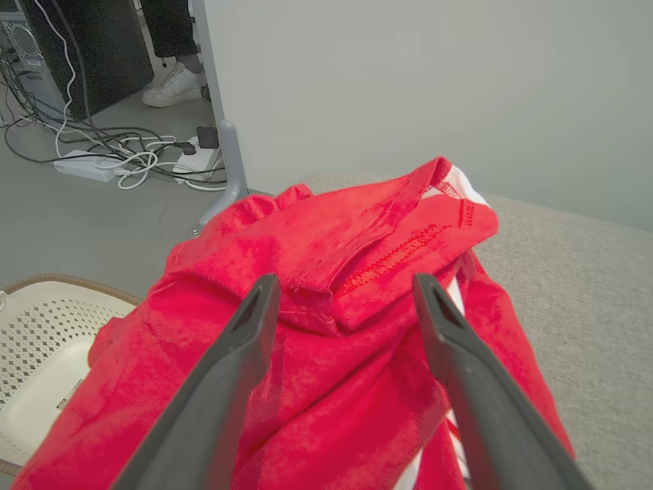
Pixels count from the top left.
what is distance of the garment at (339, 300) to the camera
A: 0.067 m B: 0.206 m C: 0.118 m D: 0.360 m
C

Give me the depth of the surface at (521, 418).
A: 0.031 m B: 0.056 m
B

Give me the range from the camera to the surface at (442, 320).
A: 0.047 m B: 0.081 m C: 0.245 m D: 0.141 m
B

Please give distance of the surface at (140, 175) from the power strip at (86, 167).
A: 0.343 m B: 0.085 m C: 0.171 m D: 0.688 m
C

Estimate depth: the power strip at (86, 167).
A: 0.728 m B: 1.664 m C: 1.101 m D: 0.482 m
C

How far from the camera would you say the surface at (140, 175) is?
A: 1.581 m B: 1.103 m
B

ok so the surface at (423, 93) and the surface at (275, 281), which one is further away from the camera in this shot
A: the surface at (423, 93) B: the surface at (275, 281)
A

